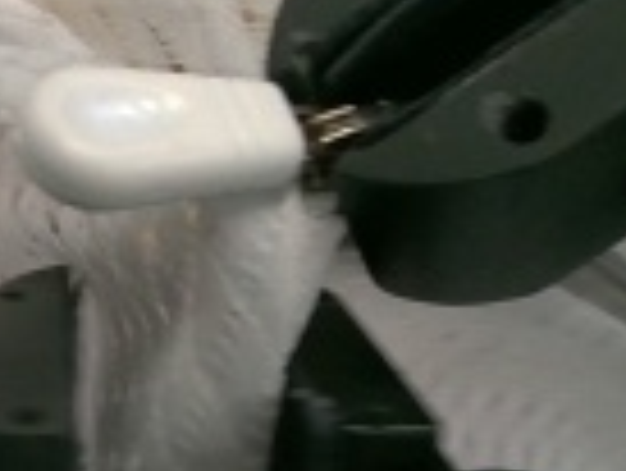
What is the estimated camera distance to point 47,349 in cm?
8.6

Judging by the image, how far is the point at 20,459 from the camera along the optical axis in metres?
0.072

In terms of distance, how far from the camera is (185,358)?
85 mm

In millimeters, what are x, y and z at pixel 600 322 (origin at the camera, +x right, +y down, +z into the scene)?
(57, 19, 225)

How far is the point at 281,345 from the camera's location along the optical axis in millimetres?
85

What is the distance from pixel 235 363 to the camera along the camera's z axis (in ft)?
0.277

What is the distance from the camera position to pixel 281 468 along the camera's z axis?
0.084m

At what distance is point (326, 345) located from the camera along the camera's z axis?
9.1 centimetres

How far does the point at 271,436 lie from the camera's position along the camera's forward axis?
8.6 cm

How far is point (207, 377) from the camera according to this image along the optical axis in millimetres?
84
